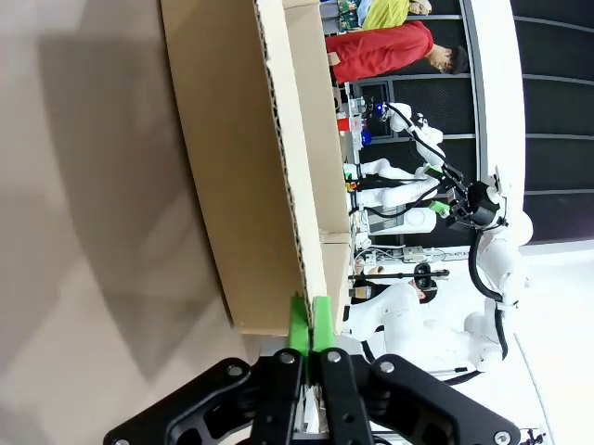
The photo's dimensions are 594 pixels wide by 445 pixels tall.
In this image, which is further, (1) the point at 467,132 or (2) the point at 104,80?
(1) the point at 467,132

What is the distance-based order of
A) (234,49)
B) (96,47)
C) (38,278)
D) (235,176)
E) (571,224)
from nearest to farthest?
(38,278)
(96,47)
(234,49)
(235,176)
(571,224)

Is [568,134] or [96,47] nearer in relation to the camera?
[96,47]

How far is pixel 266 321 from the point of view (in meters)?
0.269

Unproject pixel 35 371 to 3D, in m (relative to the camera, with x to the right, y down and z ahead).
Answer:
(-0.119, 0.066, 0.110)

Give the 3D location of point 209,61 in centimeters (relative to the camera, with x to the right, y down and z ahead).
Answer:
(-5.8, -11.0, 19.8)

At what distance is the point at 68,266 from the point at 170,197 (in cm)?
10.2

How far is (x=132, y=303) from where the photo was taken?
0.186 meters

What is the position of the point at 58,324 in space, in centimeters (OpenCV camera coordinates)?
(-11.5, 4.6, 12.9)

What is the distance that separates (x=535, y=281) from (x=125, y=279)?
17.021 feet

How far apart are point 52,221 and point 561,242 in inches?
235.89

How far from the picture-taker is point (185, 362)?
232mm

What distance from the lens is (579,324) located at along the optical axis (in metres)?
3.019

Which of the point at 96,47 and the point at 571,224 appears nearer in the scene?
the point at 96,47

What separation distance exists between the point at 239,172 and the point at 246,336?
0.622 feet

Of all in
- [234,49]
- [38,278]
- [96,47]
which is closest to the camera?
[38,278]

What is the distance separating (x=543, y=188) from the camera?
400.9cm

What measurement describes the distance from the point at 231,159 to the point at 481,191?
23.87 inches

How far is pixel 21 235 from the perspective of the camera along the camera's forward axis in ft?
0.374

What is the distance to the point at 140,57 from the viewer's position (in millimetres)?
193

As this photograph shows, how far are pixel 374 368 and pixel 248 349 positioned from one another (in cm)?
26.0

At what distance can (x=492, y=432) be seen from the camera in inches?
2.68

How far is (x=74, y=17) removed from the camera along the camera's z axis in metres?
0.131
